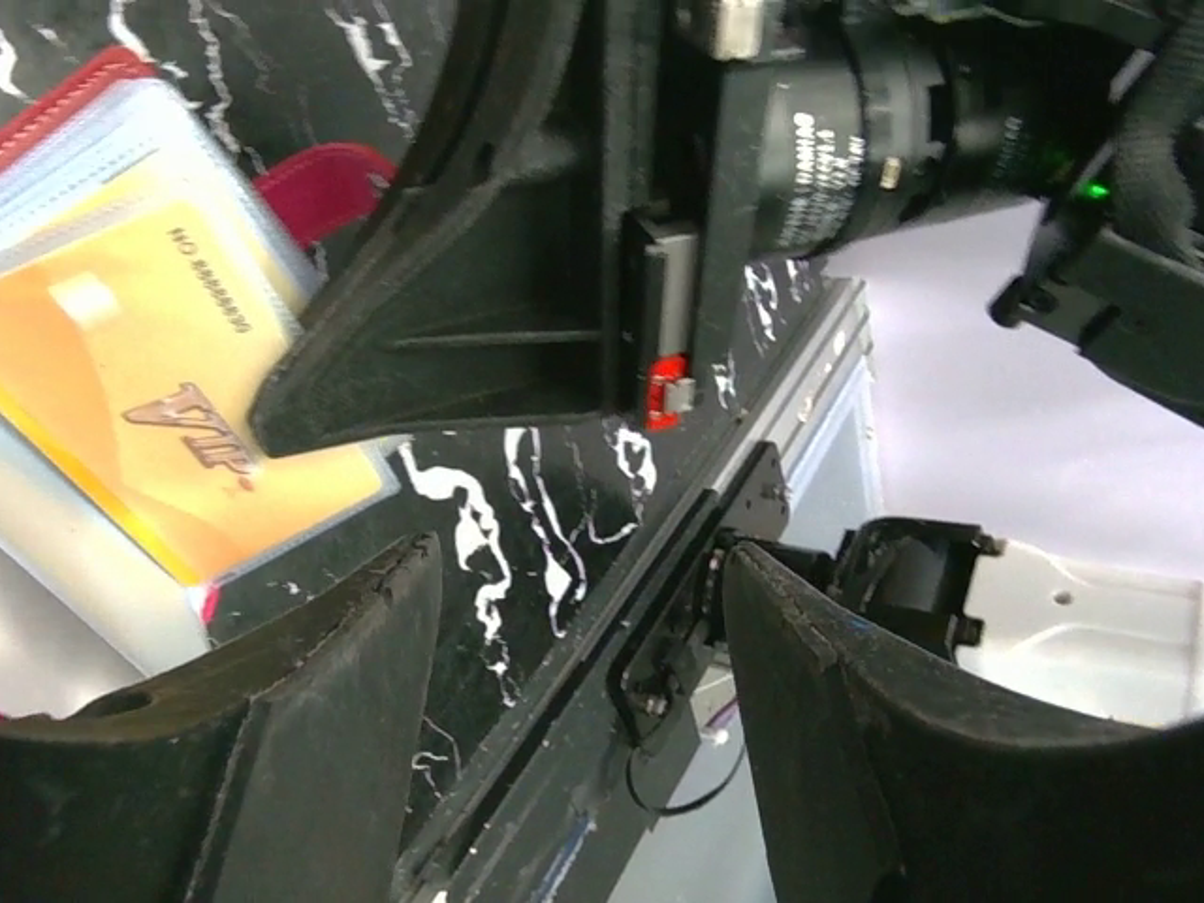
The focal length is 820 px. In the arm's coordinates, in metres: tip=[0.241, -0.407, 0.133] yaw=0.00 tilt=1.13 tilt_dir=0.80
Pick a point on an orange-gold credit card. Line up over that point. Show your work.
Orange-gold credit card: at (115, 343)
Spot straight below the gripper: (299, 499)
Gap right in the image ≈ -0.037 m
Gap up in the image ≈ 0.038 m
Image right, in the arm's axes = (cos(yaw), sin(yaw)) = (cos(0.00), sin(0.00)) = (1.000, 0.000)
Image up, in the arm's axes = (-sin(yaw), cos(yaw)) = (0.000, 1.000)
Move = gap right × image right + gap up × image up = -0.037 × (1.000, 0.000) + 0.038 × (0.000, 1.000) = (-0.037, 0.038) m
Target = tip + move = (0.241, -0.407) + (-0.037, 0.038) = (0.204, -0.369) m
Length of the move = √((-0.037)² + 0.038²) = 0.053 m
Lined up already (within 0.02 m)? 0.053 ≥ 0.02, so no
